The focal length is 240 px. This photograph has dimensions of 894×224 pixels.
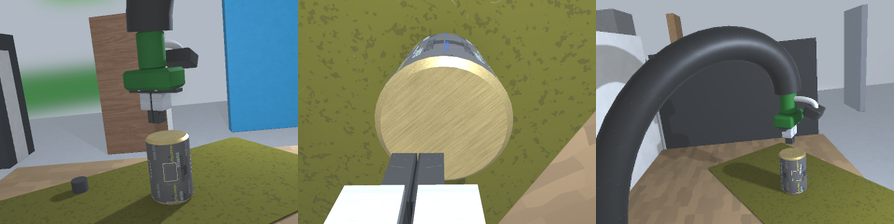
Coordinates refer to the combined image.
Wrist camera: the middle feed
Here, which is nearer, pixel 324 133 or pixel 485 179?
pixel 324 133

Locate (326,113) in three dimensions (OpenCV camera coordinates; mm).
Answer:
(-122, 2, 241)

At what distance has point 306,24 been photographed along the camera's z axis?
0.678ft

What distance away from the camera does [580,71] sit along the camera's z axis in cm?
22.5

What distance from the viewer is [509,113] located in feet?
0.405

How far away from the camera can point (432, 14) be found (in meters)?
0.204

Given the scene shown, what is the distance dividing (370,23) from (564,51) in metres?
0.175

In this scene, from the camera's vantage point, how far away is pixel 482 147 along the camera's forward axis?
0.129 m

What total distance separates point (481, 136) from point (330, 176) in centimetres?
22.0

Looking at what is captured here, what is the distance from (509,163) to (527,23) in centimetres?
14.7

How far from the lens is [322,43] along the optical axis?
213mm

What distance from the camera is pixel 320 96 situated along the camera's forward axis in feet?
0.767

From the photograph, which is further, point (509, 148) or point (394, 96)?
point (509, 148)

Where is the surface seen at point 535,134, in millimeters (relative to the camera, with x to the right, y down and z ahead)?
(94, 24, 252)

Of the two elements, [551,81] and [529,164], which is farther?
[529,164]

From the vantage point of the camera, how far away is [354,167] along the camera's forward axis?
26.8 cm

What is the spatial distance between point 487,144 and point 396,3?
5.70 inches
